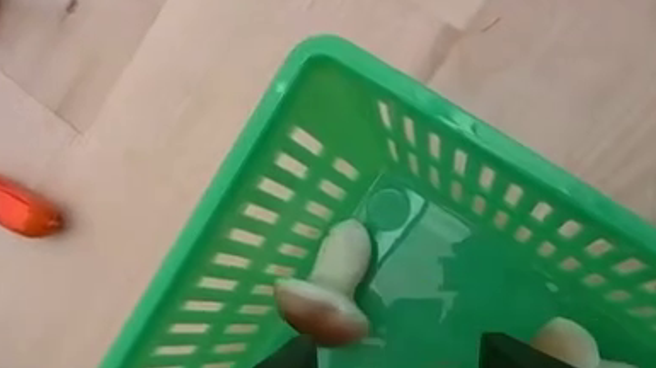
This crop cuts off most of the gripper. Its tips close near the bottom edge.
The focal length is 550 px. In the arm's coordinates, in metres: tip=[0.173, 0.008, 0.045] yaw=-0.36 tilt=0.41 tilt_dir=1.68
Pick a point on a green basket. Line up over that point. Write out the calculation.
Green basket: pixel (512, 251)
Spot straight below the gripper: (415, 334)
Error right in the image: about 0.028 m
Error up in the image: about 0.025 m
Image right, in the arm's axes = (cos(yaw), sin(yaw)) = (cos(-0.36), sin(-0.36)) = (0.936, -0.352)
Image up, in the arm's axes = (-sin(yaw), cos(yaw)) = (0.352, 0.936)
Move = error right * image right + error up * image up = 0.028 * (0.936, -0.352) + 0.025 * (0.352, 0.936) = (0.035, 0.014) m
New position = tip + move = (0.173, 0.008) + (0.035, 0.014) = (0.208, 0.022) m
Length of the move = sqrt(0.035^2 + 0.014^2) = 0.038 m
Lined up already (within 0.02 m)? 0.038 >= 0.02, so no
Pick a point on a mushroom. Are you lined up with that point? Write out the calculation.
Mushroom: pixel (314, 299)
Spot straight below the gripper: (415, 334)
Error right in the image: about -0.024 m
Error up in the image: about 0.012 m
Image right, in the arm's axes = (cos(yaw), sin(yaw)) = (cos(-0.36), sin(-0.36)) = (0.936, -0.352)
Image up, in the arm's axes = (-sin(yaw), cos(yaw)) = (0.352, 0.936)
Move = error right * image right + error up * image up = -0.024 * (0.936, -0.352) + 0.012 * (0.352, 0.936) = (-0.018, 0.020) m
New position = tip + move = (0.173, 0.008) + (-0.018, 0.020) = (0.155, 0.028) m
Length of the move = sqrt((-0.018)^2 + 0.020^2) = 0.027 m
Lined up (within 0.02 m)? 0.027 >= 0.02, so no
